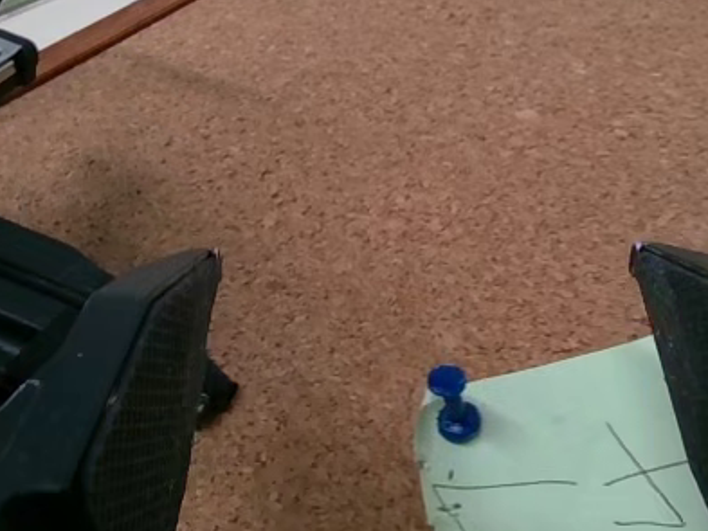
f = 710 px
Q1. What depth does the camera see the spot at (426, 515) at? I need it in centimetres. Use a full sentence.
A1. In camera coordinates, the spot at (426, 515) has a depth of 11.9 centimetres.

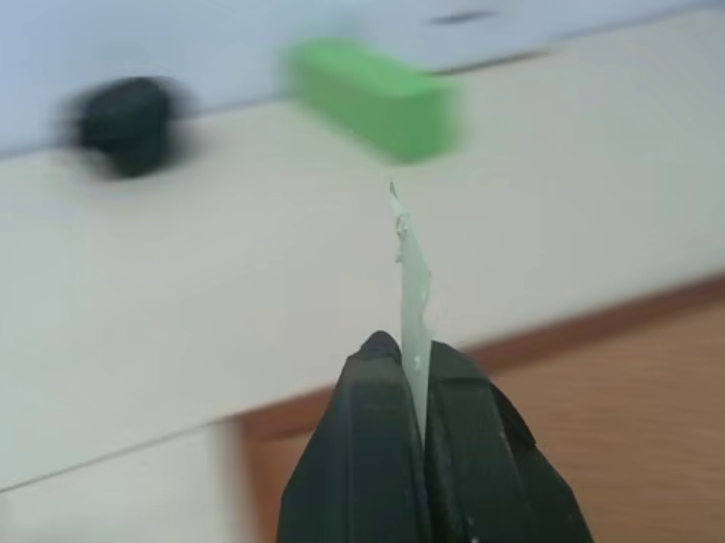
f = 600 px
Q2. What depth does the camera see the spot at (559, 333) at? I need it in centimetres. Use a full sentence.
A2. In camera coordinates, the spot at (559, 333) has a depth of 25.7 centimetres.

